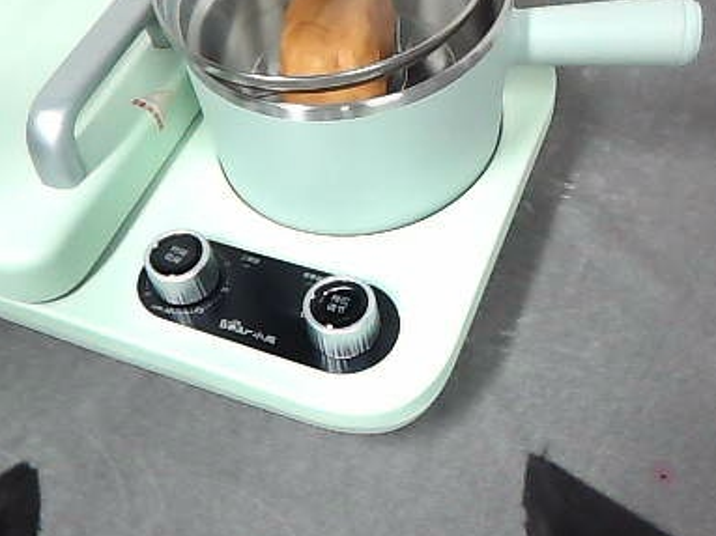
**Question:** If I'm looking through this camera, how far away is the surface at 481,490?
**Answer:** 15.6in

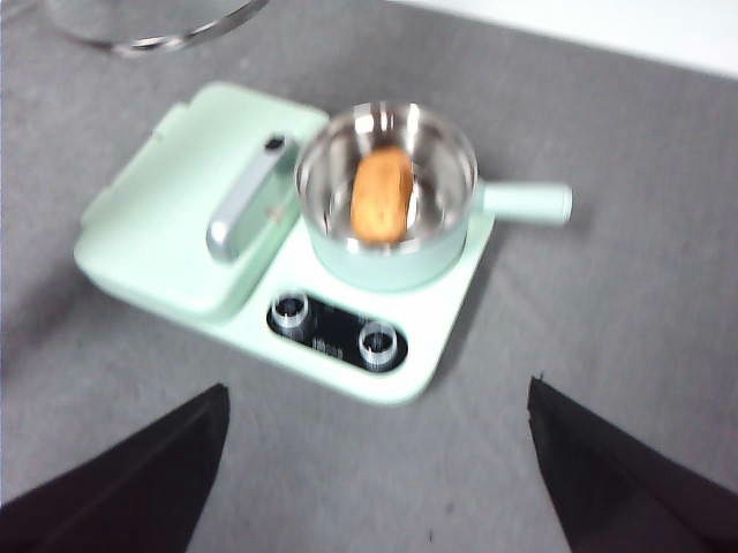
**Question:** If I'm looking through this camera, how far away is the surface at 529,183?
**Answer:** 23.7in

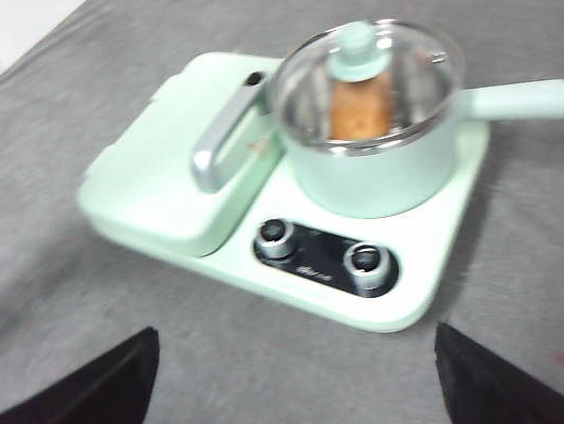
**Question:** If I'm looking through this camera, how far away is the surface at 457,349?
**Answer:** 4.1in

